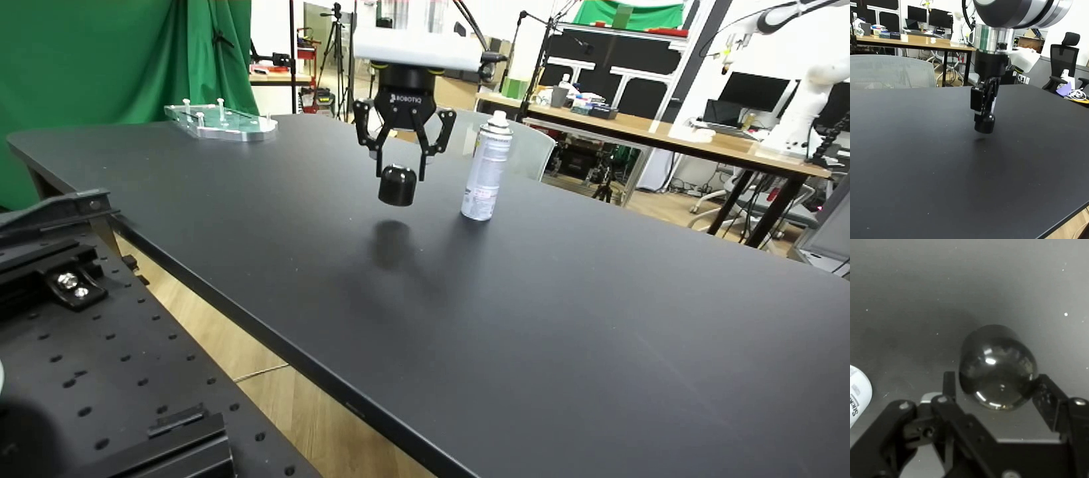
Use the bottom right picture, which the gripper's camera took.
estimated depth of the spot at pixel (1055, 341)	22.2 cm
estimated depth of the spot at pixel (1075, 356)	22.7 cm
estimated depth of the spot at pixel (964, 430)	9.2 cm
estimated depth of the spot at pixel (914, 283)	20.4 cm
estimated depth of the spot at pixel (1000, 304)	21.1 cm
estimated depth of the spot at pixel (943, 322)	21.5 cm
